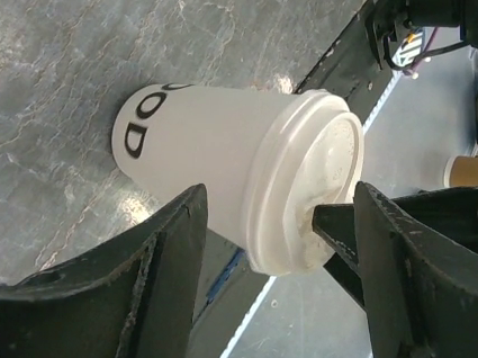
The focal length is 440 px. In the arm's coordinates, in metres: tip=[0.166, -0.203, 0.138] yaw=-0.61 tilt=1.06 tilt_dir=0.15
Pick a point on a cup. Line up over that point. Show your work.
Cup: pixel (271, 154)
Where the gripper would land: (77, 133)
Error right in the image ≈ 0.019 m
Error up in the image ≈ 0.005 m, after correcting for the viewing angle (in raw pixels, the point is below the landing spot)
Image right, in the arm's axes = (cos(yaw), sin(yaw)) = (cos(-0.61), sin(-0.61)) = (0.820, -0.573)
Image up, in the arm's axes = (-sin(yaw), cos(yaw)) = (0.573, 0.820)
Move = error right × image right + error up × image up = 0.019 × (0.820, -0.573) + 0.005 × (0.573, 0.820) = (0.018, -0.007) m
Target = tip + move = (0.166, -0.203) + (0.018, -0.007) = (0.184, -0.210) m
Length of the move = √(0.018² + (-0.007)²) = 0.019 m
Already lined up (within 0.02 m)? 0.019 < 0.02, so yes
